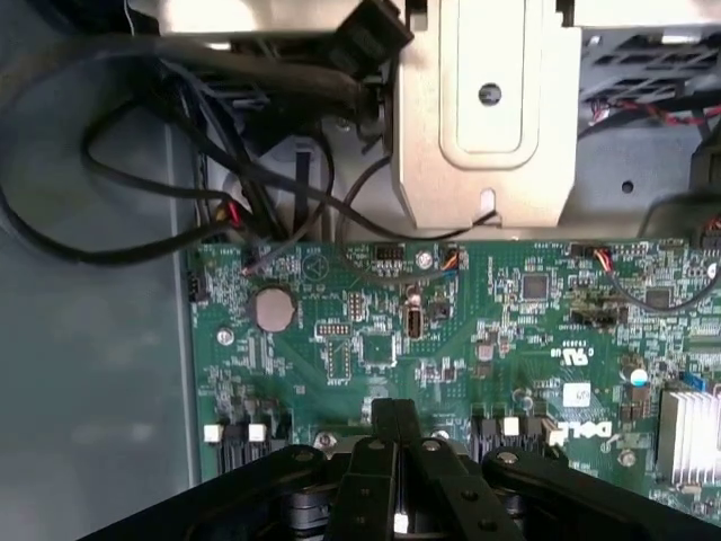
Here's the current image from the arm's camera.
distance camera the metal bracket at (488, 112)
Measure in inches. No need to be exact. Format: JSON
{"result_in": 5}
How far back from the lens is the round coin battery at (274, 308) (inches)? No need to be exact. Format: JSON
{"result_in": 8}
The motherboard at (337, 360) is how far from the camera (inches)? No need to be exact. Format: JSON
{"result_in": 8}
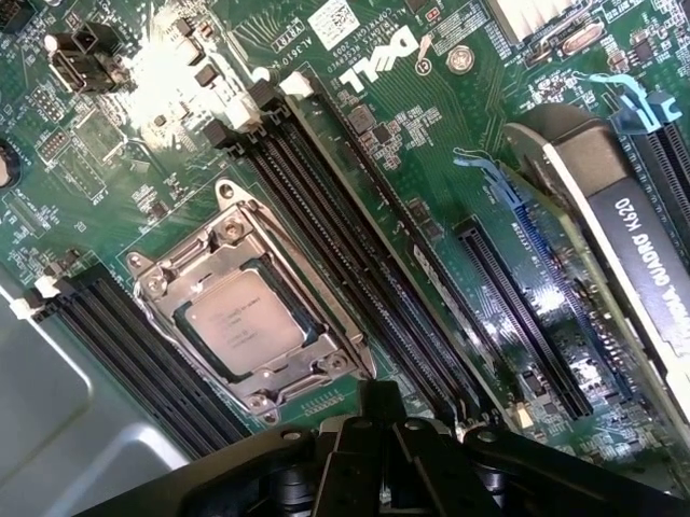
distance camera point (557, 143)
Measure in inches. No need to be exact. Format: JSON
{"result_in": 3}
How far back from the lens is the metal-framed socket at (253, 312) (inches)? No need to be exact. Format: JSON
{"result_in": 7}
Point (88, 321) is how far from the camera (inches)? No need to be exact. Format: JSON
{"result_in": 8}
